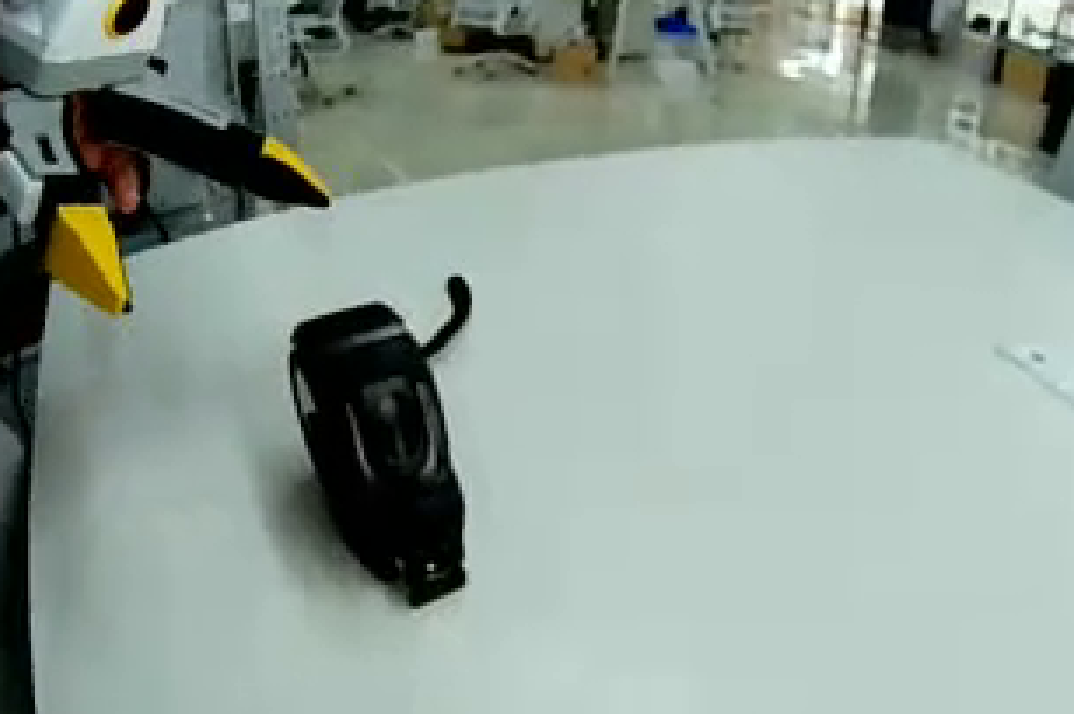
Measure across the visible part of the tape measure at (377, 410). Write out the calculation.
Actual span ≈ 10.7 cm
Endpoints: (373, 571), (380, 301)
Span in the image = √((380 - 373)² + (571 - 301)²) = 270 px
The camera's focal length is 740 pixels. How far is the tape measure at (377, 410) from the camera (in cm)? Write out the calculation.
Depth = focal length · actual span / span in the image = 740 · 10.7 / 270 = 29.3 cm
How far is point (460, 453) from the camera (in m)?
0.339
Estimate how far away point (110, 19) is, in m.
0.243
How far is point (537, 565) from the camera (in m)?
0.285
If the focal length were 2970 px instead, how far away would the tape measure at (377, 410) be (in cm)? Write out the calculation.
Depth = focal length · actual span / span in the image = 2970 · 10.7 / 270 = 117.7 cm
